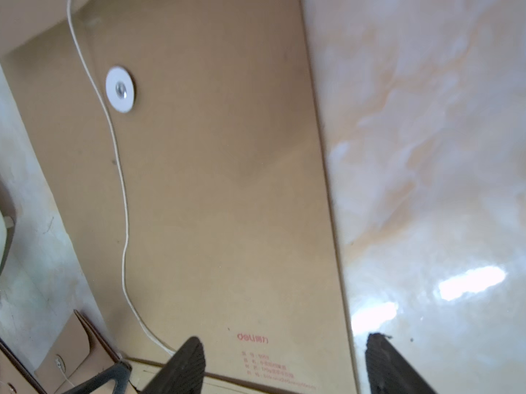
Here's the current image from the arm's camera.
Question: Is the round paper fastener disc leftward or rightward of the gripper?
Answer: Left

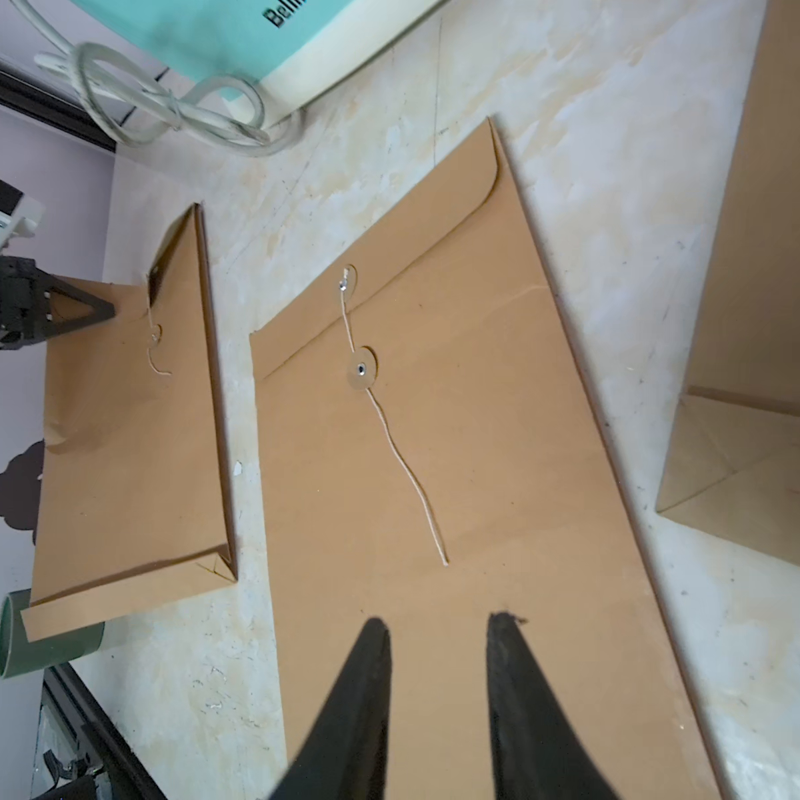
Question: Is the round paper fastener disc located at (364, 368) leftward or rightward of the gripper?
Answer: Left

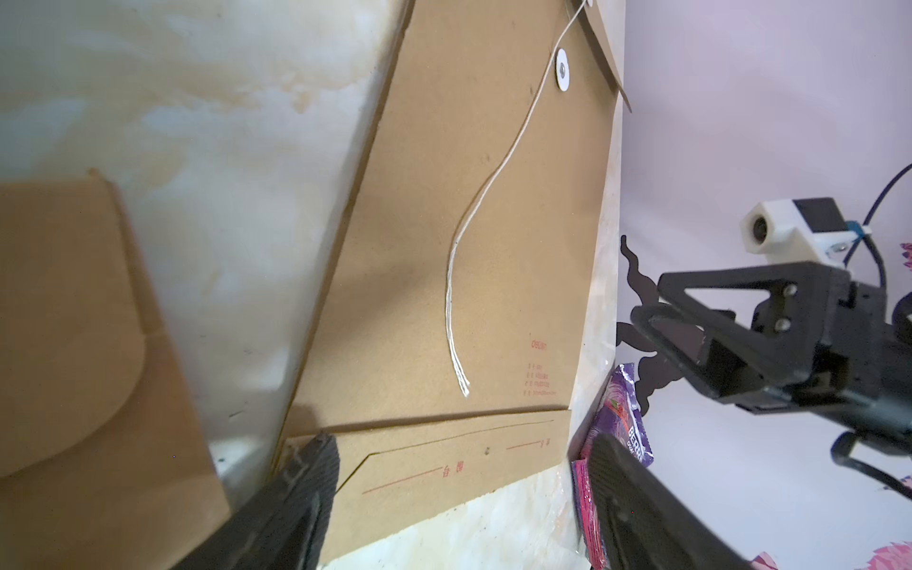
Question: Is the round paper fastener disc located at (562, 68) leftward or rightward of the gripper?
Answer: Right

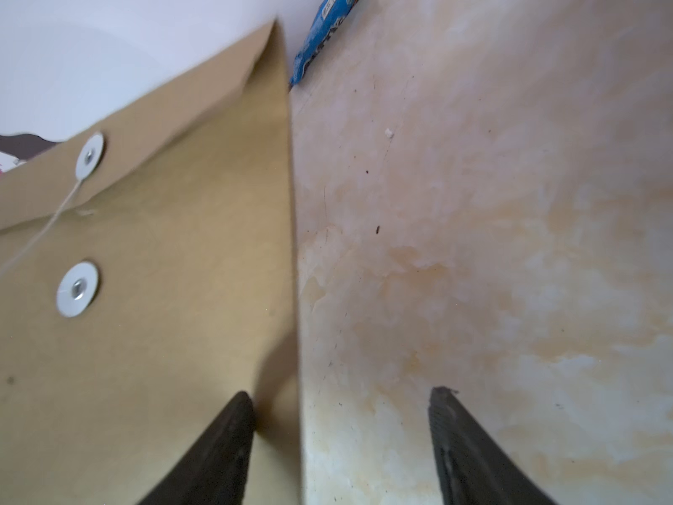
Question: Is the round paper fastener disc located at (79, 283) leftward or rightward of the gripper?
Answer: Left

